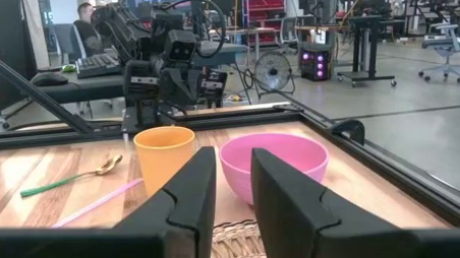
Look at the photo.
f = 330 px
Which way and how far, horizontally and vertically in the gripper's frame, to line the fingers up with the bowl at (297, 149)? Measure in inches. 5.3 inches to the right, 7.3 inches down
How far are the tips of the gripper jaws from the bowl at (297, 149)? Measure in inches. 16.6 inches
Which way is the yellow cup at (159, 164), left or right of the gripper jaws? Left
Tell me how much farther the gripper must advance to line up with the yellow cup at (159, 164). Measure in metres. 0.266 metres
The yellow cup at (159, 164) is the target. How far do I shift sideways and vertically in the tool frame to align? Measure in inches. 2.5 inches to the left, 6.3 inches down
